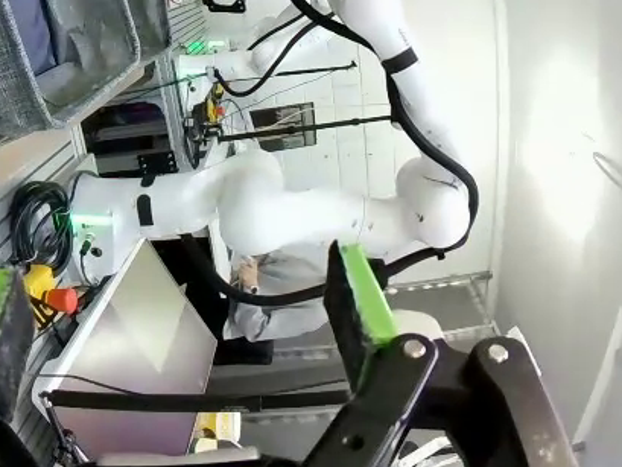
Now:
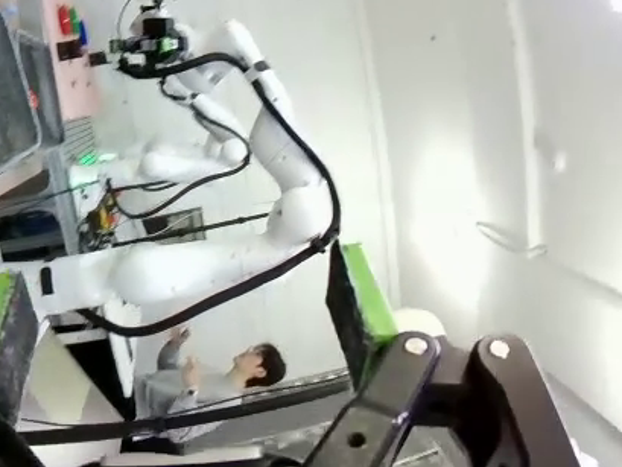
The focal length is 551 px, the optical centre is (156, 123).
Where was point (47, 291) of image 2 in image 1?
[146, 221]
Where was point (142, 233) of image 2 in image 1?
[249, 127]
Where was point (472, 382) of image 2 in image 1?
on the gripper
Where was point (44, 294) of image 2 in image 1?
[142, 225]
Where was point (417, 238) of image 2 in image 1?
[529, 155]
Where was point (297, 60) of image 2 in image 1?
out of view
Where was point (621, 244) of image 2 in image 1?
out of view
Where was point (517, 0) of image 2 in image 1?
out of view
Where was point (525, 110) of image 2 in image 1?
out of view
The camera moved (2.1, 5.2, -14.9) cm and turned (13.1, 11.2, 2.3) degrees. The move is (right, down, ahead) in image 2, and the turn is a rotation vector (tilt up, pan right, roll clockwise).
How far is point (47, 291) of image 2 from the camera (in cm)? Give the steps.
Match in image 1: (146, 221)
Lens distortion: too large to triangulate
Depth by eye ≈ 102.5 cm
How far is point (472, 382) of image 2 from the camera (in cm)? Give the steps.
Match in image 1: it moves with the camera, so can't triangulate
Depth by eye ≈ 8.5 cm
